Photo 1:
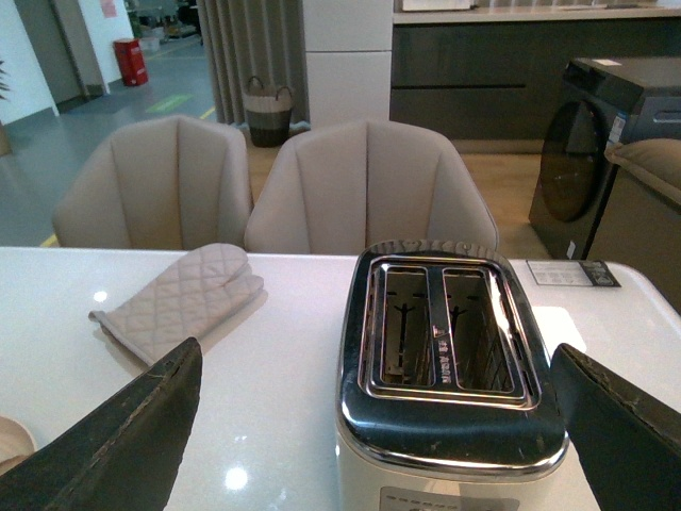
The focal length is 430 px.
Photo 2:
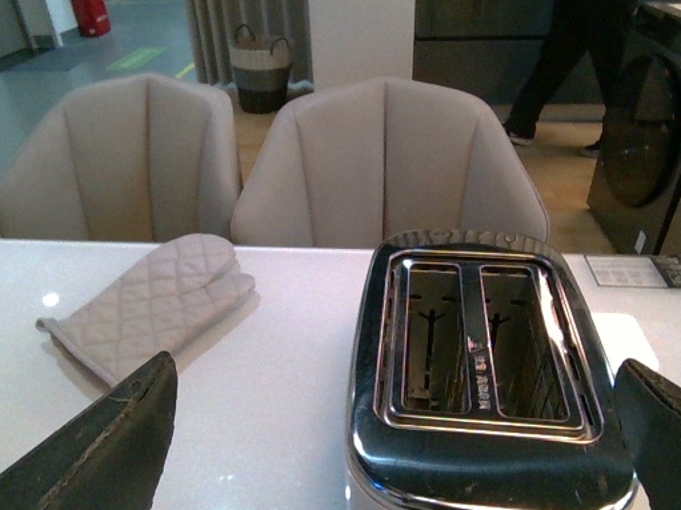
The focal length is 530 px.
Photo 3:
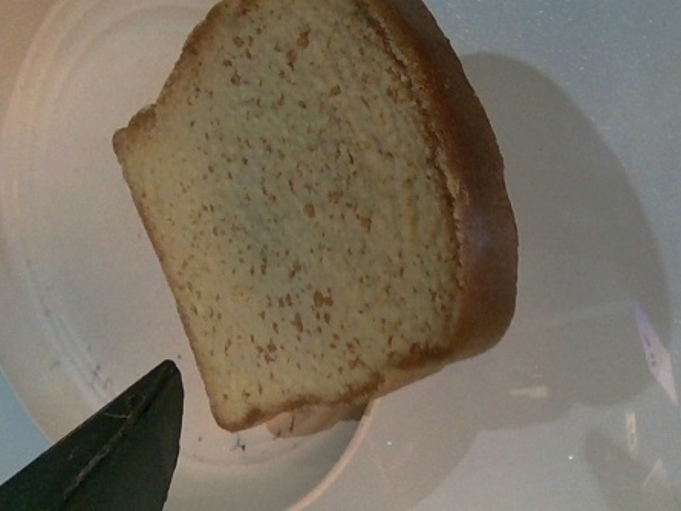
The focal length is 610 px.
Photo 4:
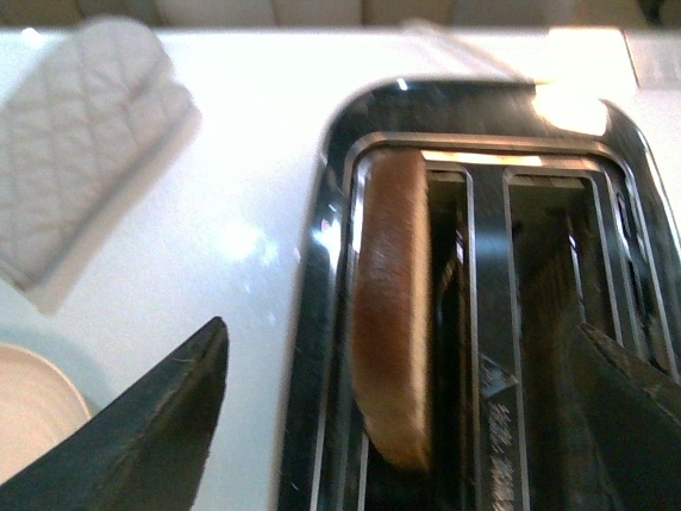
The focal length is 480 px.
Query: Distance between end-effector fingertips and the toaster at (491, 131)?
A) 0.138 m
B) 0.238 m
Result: A) 0.138 m
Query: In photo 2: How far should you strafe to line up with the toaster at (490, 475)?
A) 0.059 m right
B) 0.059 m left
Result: A) 0.059 m right
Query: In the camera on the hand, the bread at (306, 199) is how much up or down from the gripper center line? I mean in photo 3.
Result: 0.008 m up
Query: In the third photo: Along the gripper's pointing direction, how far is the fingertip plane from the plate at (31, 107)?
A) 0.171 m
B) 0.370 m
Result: A) 0.171 m
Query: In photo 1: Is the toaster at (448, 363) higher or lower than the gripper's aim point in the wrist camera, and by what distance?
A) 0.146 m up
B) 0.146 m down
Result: B) 0.146 m down
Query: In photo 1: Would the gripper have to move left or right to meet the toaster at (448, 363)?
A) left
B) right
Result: B) right
